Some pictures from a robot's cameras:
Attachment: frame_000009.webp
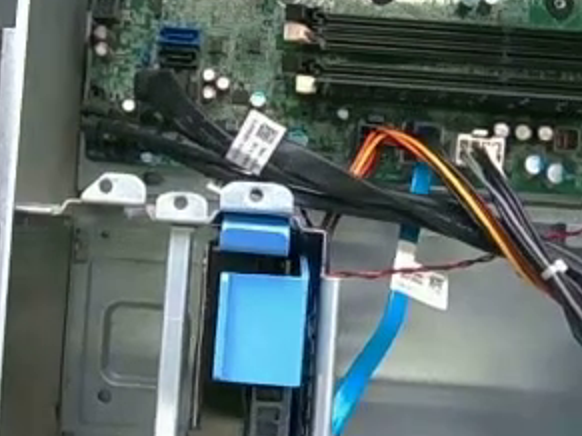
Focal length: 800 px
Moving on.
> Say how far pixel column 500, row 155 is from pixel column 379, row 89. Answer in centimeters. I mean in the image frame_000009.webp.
~5.4 centimetres.
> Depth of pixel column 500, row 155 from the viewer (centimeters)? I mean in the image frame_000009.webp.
~30.9 centimetres.
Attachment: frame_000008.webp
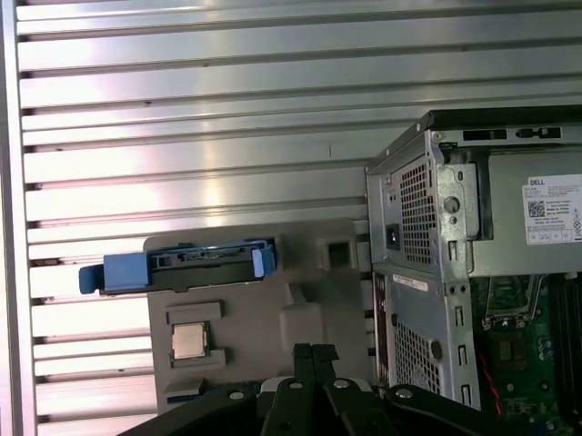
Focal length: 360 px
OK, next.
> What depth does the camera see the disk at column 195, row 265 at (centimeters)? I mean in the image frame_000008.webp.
~22.1 centimetres.
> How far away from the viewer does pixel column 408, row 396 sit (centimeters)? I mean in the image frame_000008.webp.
~10.8 centimetres.
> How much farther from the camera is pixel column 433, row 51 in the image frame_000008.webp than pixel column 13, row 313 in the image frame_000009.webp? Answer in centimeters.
13.1 centimetres.
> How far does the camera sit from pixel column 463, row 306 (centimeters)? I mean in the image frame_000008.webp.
~20.7 centimetres.
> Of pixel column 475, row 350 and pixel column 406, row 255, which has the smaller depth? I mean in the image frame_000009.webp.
Pixel column 406, row 255.
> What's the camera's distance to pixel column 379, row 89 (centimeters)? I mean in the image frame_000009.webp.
~30.4 centimetres.
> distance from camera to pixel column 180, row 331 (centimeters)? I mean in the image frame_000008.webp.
~35.7 centimetres.
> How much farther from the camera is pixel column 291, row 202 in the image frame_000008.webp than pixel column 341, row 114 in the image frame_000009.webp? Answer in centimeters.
6.1 centimetres.
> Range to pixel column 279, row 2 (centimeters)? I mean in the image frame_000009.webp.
~33.0 centimetres.
